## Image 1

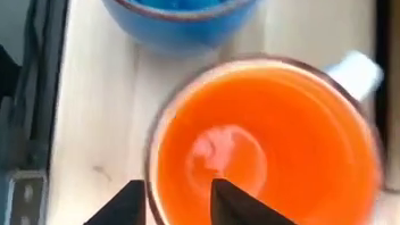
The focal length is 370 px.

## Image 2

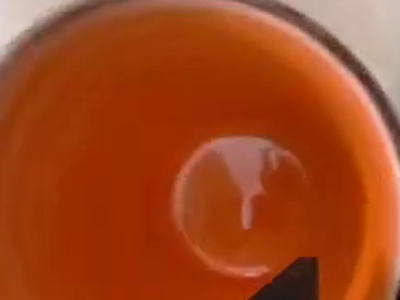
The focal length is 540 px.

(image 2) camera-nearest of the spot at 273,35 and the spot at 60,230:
the spot at 273,35
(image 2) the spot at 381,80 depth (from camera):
8 inches
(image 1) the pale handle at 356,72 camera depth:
7 inches
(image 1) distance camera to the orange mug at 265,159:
7 inches
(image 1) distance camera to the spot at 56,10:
10 inches
